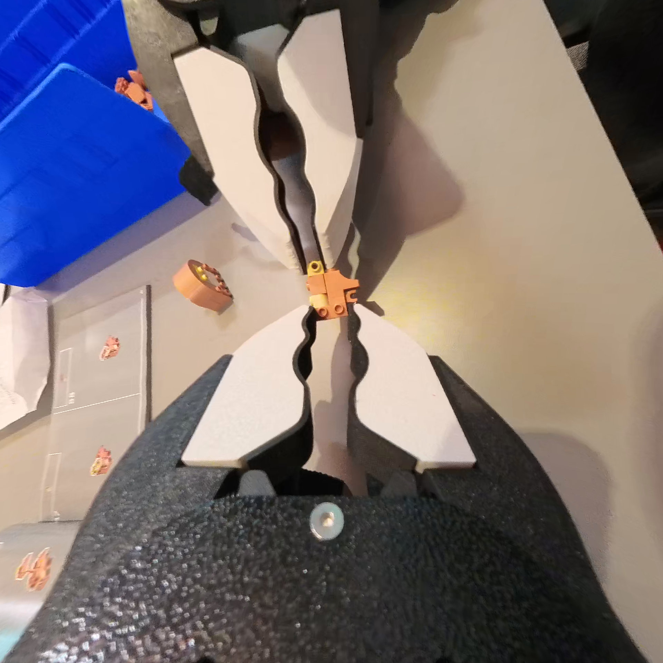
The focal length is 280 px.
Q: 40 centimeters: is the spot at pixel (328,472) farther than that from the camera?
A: No
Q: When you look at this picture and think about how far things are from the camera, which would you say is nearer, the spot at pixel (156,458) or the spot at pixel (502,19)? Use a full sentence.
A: Of the spot at pixel (156,458) and the spot at pixel (502,19), the shallower in depth is the spot at pixel (156,458).
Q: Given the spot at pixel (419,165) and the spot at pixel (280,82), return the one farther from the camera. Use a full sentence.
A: Measured from the camera, the farther of the spot at pixel (419,165) and the spot at pixel (280,82) is the spot at pixel (419,165).
